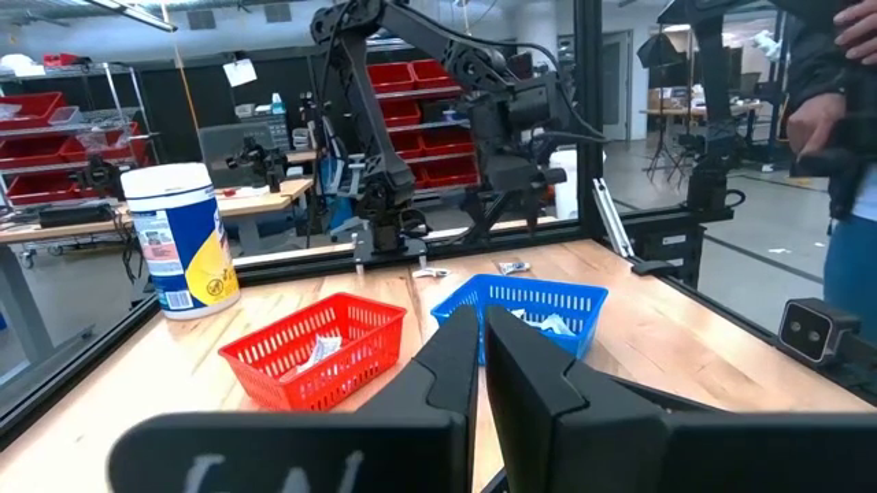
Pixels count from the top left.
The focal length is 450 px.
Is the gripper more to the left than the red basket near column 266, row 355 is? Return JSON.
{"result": false}
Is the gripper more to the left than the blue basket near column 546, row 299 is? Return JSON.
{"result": true}
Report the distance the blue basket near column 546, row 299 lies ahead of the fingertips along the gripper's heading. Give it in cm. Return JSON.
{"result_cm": 34.3}
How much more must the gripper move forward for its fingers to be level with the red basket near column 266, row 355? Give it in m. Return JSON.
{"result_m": 0.281}
